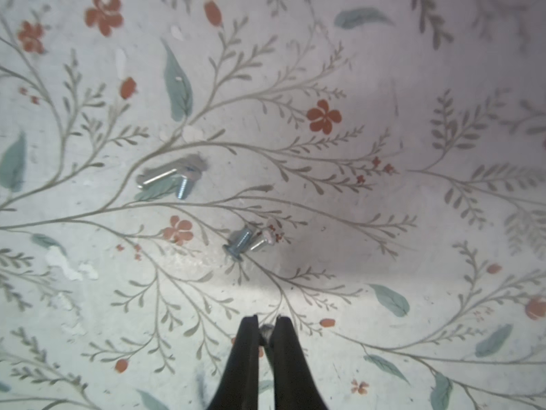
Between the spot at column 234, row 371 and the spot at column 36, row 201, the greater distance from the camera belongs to the spot at column 36, row 201.
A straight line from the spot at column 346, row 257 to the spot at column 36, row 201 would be 16.5 centimetres long.
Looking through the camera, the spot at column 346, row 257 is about 12.0 centimetres away.
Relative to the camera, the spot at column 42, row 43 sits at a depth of 9.9 centimetres.
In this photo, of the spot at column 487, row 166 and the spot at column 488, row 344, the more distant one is the spot at column 488, row 344.
